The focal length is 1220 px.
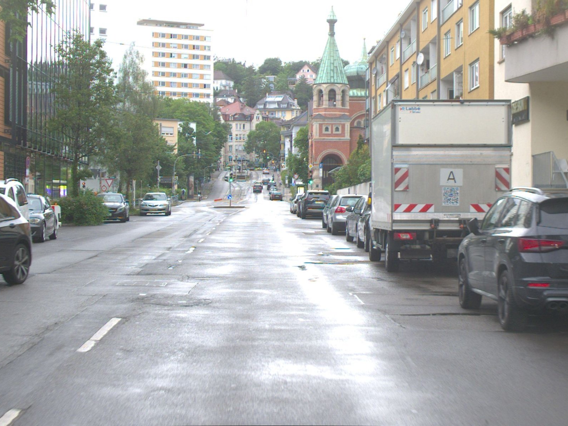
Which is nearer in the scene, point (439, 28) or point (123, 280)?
point (123, 280)

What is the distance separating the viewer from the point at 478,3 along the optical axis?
2390 inches

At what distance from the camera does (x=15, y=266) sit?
1856 centimetres

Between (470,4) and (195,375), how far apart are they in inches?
2227

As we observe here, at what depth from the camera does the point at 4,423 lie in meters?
7.91

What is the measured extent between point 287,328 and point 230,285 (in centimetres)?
579

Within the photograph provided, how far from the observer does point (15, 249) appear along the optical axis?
59.5ft

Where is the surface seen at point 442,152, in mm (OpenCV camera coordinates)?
(2811, -1070, 21552)

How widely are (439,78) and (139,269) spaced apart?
54.8 meters

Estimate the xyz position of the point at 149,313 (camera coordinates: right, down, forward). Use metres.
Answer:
(-1.60, 1.20, 14.55)

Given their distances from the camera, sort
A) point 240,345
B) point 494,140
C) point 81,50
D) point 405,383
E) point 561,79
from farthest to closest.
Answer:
point 81,50 > point 561,79 > point 494,140 > point 240,345 > point 405,383

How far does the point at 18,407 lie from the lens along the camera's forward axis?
27.6 ft

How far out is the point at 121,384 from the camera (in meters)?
9.56

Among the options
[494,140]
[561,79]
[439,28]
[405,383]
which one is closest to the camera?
[405,383]

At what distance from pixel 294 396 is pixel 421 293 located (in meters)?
9.49

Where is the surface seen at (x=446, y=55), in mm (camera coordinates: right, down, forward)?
(10066, -9697, 75555)

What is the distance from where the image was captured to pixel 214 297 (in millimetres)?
17063

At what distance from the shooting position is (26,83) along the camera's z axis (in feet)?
181

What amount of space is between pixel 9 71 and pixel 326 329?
42.9 meters

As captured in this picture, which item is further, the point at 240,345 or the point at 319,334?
the point at 319,334

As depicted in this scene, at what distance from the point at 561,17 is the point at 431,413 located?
887 inches

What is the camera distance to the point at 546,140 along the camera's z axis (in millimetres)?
33502

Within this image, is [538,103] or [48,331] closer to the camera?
[48,331]
